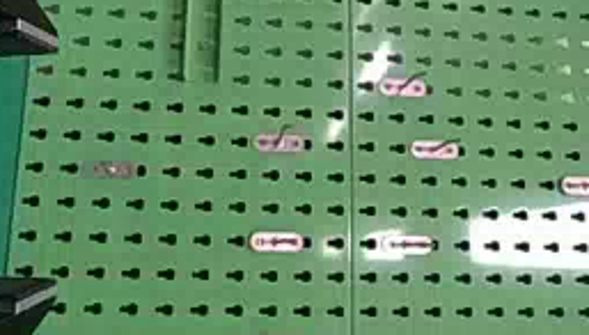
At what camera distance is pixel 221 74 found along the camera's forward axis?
2.765 feet

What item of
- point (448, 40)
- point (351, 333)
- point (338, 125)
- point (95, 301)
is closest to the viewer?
point (95, 301)

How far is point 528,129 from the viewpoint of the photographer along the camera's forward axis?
0.913m

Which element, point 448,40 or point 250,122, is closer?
point 250,122

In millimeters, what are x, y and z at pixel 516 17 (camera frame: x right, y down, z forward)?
(417, -283, 949)

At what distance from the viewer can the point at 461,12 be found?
93.4 cm

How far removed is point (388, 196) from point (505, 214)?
210mm

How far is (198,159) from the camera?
817 millimetres

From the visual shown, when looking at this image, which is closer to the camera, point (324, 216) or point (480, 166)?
point (324, 216)

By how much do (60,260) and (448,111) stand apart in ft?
2.298

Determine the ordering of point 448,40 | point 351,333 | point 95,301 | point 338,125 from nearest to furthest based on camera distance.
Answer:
1. point 95,301
2. point 351,333
3. point 338,125
4. point 448,40

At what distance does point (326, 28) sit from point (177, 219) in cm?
42.4

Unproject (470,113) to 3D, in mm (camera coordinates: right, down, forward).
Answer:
(314, -97, 901)

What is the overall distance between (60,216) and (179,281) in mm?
217

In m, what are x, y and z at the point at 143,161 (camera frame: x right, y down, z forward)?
(-0.250, -0.010, 0.804)

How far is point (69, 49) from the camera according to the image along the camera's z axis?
816mm

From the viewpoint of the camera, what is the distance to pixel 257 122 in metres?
0.842

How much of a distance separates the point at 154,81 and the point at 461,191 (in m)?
0.561

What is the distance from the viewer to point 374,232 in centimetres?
84.0

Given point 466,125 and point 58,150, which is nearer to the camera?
point 58,150

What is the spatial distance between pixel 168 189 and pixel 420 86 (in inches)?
18.79

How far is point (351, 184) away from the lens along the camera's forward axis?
0.847 meters

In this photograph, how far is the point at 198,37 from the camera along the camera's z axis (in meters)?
0.857
